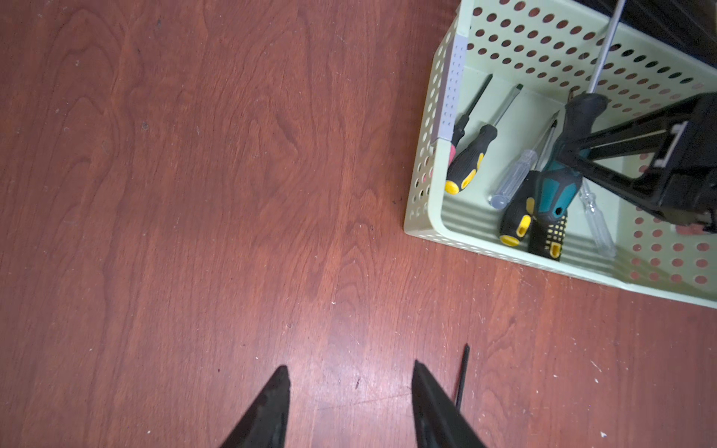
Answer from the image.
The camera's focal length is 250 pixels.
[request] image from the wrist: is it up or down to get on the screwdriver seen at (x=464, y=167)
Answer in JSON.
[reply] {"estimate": "up"}
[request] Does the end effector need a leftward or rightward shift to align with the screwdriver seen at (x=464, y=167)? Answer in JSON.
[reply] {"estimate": "right"}
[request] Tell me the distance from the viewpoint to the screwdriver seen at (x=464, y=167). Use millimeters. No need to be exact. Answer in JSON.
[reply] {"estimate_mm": 254}
